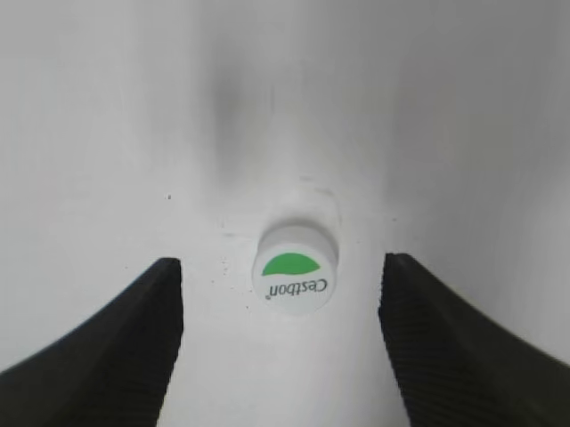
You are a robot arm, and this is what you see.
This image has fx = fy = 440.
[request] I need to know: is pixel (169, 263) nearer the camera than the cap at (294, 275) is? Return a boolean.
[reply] true
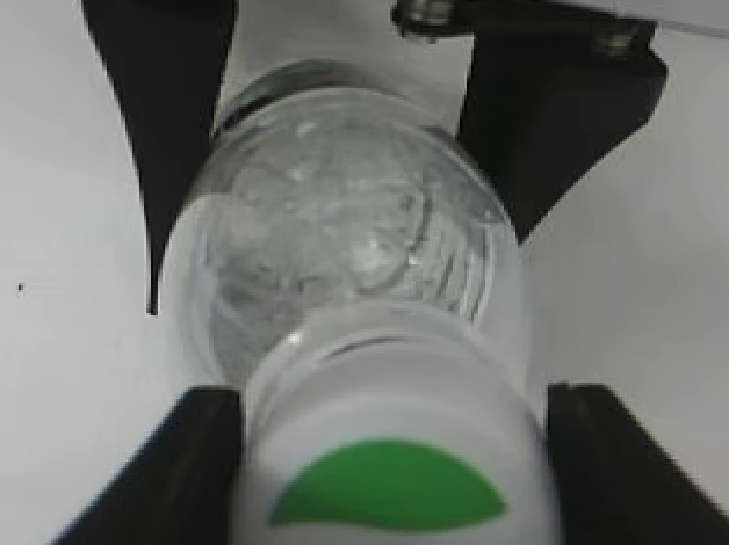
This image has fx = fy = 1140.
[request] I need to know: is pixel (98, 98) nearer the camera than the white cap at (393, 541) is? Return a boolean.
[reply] false
